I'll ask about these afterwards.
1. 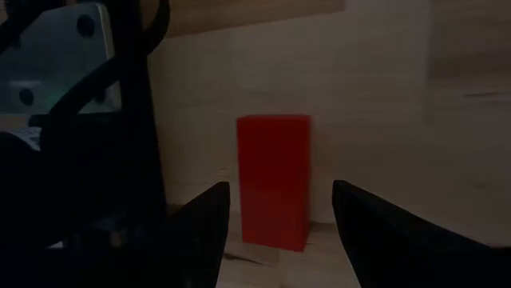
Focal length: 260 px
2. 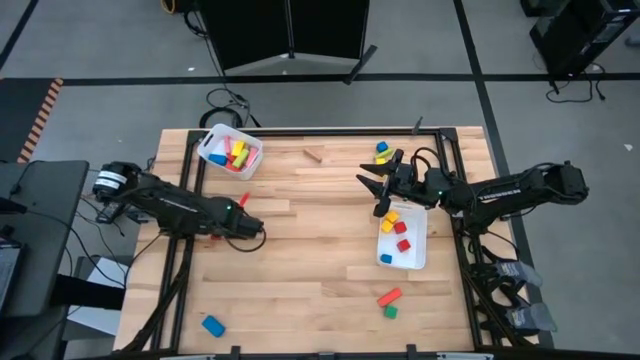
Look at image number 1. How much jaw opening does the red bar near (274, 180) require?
0.032 m
